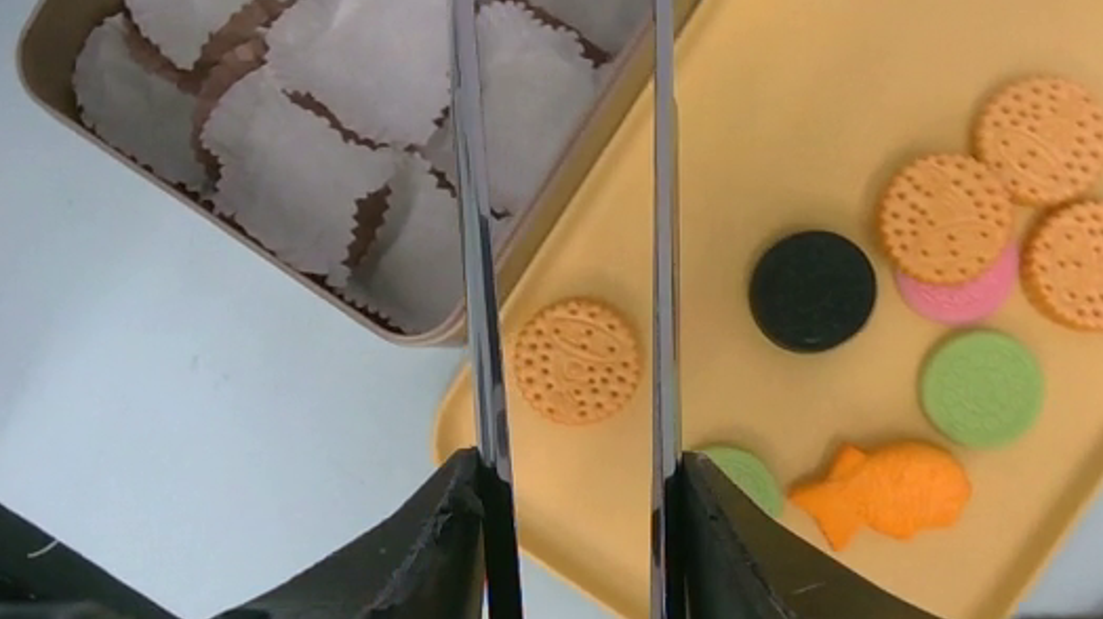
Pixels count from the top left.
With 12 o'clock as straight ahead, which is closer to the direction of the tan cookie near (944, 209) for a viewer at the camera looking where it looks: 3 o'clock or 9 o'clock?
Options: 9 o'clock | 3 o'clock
3 o'clock
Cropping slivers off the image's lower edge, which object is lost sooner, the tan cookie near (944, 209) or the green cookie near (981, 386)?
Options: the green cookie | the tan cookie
the green cookie
